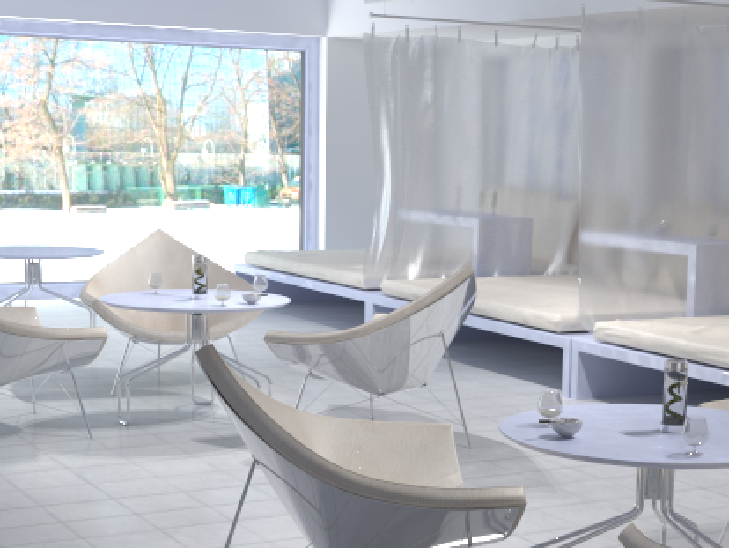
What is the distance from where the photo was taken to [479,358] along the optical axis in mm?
9024

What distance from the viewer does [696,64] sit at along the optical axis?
784cm

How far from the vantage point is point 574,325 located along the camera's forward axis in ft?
25.6

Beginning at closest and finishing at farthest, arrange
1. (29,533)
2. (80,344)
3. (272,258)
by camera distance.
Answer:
(29,533) < (80,344) < (272,258)

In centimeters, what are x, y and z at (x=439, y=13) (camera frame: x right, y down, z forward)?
(52, -178, 1083)

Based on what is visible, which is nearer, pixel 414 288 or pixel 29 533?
pixel 29 533

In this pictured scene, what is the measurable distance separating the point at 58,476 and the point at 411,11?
6.12 metres

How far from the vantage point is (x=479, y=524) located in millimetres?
3660

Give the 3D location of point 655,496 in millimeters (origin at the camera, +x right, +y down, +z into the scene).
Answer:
(761, 580, 4013)

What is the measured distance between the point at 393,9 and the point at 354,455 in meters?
7.49

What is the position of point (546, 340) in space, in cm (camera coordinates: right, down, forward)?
(92, 34, 785)

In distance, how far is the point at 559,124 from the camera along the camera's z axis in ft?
33.3

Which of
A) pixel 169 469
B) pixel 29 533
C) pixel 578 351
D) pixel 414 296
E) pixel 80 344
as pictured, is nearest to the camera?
pixel 29 533

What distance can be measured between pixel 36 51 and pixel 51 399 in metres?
6.33

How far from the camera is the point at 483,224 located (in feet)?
32.5

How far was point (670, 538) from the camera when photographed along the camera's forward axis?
4.99 m

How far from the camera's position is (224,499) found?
216 inches

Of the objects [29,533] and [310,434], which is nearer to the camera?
[310,434]

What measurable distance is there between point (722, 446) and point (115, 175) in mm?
10319

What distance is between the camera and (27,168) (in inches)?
523

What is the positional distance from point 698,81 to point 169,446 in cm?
331

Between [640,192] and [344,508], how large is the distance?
4.47 metres

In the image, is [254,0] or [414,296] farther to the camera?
[254,0]
